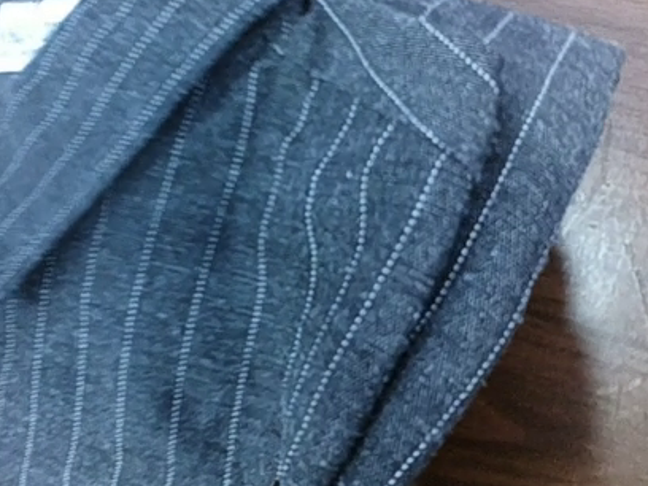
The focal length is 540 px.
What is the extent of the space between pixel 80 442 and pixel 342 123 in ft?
0.275

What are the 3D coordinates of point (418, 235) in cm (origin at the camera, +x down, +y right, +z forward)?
(-0.1, 1.5, 8.5)

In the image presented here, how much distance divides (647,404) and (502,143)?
0.193 feet

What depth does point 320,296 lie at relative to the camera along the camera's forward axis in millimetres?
93

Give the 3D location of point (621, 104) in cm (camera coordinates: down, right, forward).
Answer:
(-2.7, 6.0, 9.5)

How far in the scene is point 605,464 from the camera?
9.1 centimetres

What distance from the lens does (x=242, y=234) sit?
98 mm

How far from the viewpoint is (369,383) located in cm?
8.5

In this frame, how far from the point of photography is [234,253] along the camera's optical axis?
0.098m

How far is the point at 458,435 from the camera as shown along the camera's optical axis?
10.2cm

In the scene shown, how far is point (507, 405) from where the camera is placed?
0.327 feet

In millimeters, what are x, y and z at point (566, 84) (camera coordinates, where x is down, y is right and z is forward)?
(-28, 44, 87)

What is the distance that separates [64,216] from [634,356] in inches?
4.62

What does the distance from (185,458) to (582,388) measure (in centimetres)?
7.8

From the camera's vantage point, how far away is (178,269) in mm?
100

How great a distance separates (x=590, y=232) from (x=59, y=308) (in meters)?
0.109

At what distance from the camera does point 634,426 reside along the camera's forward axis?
0.090 metres

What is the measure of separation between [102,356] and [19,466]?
0.038 m
